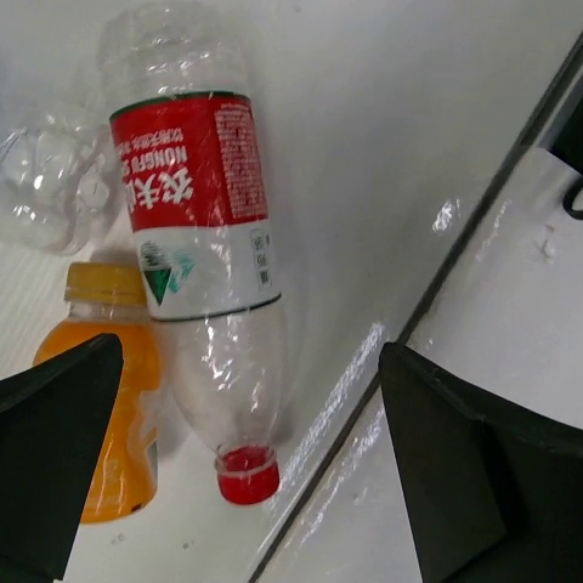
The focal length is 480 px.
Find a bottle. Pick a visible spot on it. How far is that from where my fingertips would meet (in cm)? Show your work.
Where the fingertips would meet: at (247, 349), depth: about 14.9 cm
Bottle: at (171, 67), depth: about 19.0 cm
Forward = object depth - fingertip depth = 19.0 - 14.9 = 4.1 cm
Right of the fingertips: about -3.2 cm
Down from the fingertips: about -10.8 cm
Distance = sqrt(forward^2 + right^2 + down^2) = sqrt(4.1^2 + (-3.2)^2 + (-10.8)^2) = 12.0 cm
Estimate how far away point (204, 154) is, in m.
0.190
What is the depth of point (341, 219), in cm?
26.0
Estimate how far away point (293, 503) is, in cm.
28.4
